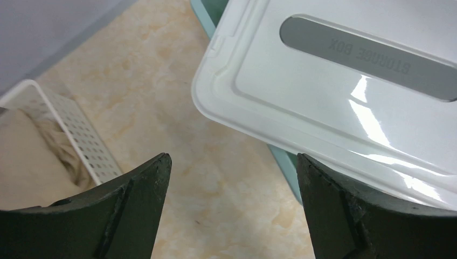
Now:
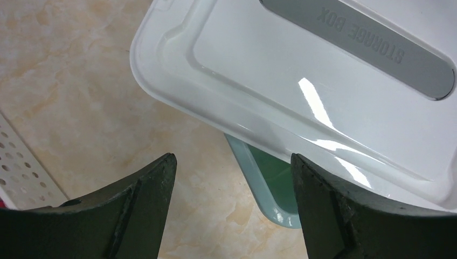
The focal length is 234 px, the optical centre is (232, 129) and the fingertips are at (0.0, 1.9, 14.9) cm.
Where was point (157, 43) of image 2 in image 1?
[210, 80]
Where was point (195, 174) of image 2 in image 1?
[243, 181]
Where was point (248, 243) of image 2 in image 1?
[292, 245]
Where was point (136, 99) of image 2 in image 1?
[192, 120]
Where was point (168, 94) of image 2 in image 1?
[219, 115]
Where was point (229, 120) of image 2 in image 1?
[269, 132]
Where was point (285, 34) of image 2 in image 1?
[304, 63]
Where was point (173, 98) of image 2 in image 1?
[222, 117]
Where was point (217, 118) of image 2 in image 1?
[259, 132]
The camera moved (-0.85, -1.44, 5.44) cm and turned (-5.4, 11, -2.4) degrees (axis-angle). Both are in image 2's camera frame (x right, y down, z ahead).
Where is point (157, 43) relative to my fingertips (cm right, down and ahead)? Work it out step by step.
Match in image 1: (210, 80)
Lens distortion: small
Without the rotation = (210, 80) rotated by (5.4, -11, 2.4) degrees = (165, 52)
Parallax in y = 52 - 43 = 9 px, too small to triangulate
Depth ≈ 15.8 cm
Right of the camera = (x - centre x) · depth / focal length = (157 - 232) · 15.8 / 234 = -5.1 cm
Down from the camera = (y - centre y) · depth / focal length = (43 - 129) · 15.8 / 234 = -5.8 cm
From the fingertips = (right, down, depth) - fingertips = (-5.1, -5.8, 15.8) - (0.0, 1.9, 14.9) = (-5.1, -7.7, 0.9) cm
Would the fingertips close on that exact spot? no
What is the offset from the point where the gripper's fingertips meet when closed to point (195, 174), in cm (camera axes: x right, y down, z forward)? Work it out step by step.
Match in image 1: (243, 181)
Lens distortion: small
Without the rotation = (243, 181) rotated by (5.4, -11, 2.4) degrees = (196, 158)
Parallax in y = 158 - 174 = -16 px
Pixels from centre = 158 - 129 = 29 px
Depth = (focal length · move down - pixels from centre · move ahead) / parallax = (234 · (-1.44) - 29 · 5.44) / (-16) = (-336.96 - 157.76) / (-16) = -494.72 / (-16) = 30.9 cm
Right of the camera = (x - centre x) · depth / focal length = (195 - 232) · 30.9 / 234 = -4.9 cm
Down from the camera = (y - centre y) · depth / focal length = (174 - 129) · 30.9 / 234 = 5.9 cm
From the fingertips = (right, down, depth) - fingertips = (-4.9, 5.9, 30.9) - (0.0, 1.9, 14.9) = (-4.9, 4.0, 16.0) cm
Would the fingertips close on that exact spot? no
